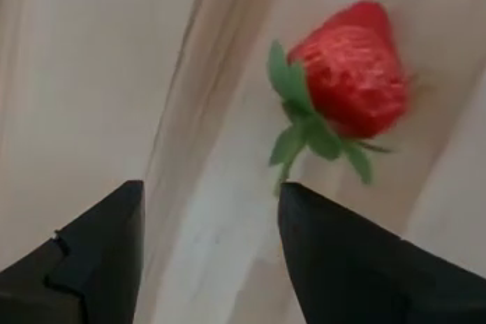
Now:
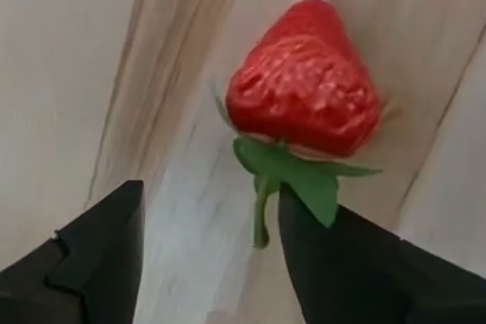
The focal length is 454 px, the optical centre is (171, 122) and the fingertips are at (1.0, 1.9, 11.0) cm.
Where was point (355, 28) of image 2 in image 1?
[392, 13]
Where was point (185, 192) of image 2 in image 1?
[238, 144]
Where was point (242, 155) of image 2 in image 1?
[290, 117]
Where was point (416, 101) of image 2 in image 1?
[444, 79]
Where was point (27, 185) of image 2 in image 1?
[99, 140]
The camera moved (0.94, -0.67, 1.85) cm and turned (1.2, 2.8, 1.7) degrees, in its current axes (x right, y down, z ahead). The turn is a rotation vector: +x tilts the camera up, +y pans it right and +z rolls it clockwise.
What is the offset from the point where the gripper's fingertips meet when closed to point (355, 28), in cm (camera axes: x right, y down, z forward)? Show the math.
In image 1: (392, 13)
Lens distortion: small
Without the rotation = (392, 13) rotated by (-1.2, -2.8, -1.7) degrees = (361, 19)
Parallax in y = 19 − 28 = -9 px, too small to triangulate
Depth ≈ 11.2 cm
Right of the camera = (x − centre x) × depth ÷ focal length = (355 − 171) × 11.2 ÷ 454 = 4.5 cm
Down from the camera = (y − centre y) × depth ÷ focal length = (28 − 122) × 11.2 ÷ 454 = -2.3 cm
Offset = (right, down, depth) − fingertips = (4.5, -2.3, 11.2) − (1.0, 1.9, 11.0) = (3.5, -4.2, 0.2) cm
Between the fingers? no
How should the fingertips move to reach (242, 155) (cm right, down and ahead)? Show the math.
In image 1: (290, 117)
Lens distortion: small
Without the rotation = (290, 117) rotated by (-1.2, -2.8, -1.7) degrees = (267, 123)
Parallax in y = 123 − 155 = -32 px
Pixels from centre = 123 − 122 = 1 px
Depth = (focal length × move down − pixels from centre × move ahead) ÷ parallax = (454 × (-0.67) − 1 × 1.85) ÷ (-32) = (-304.18 − 1.85) ÷ (-32) = -306.03 ÷ (-32) = 9.6 cm
Right of the camera = (x − centre x) × depth ÷ focal length = (242 − 171) × 9.6 ÷ 454 = 1.5 cm
Down from the camera = (y − centre y) × depth ÷ focal length = (155 − 122) × 9.6 ÷ 454 = 0.7 cm
Offset = (right, down, depth) − fingertips = (1.5, 0.7, 9.6) − (1.0, 1.9, 11.0) = (0.5, -1.2, -1.4) cm
Between the fingers? maybe
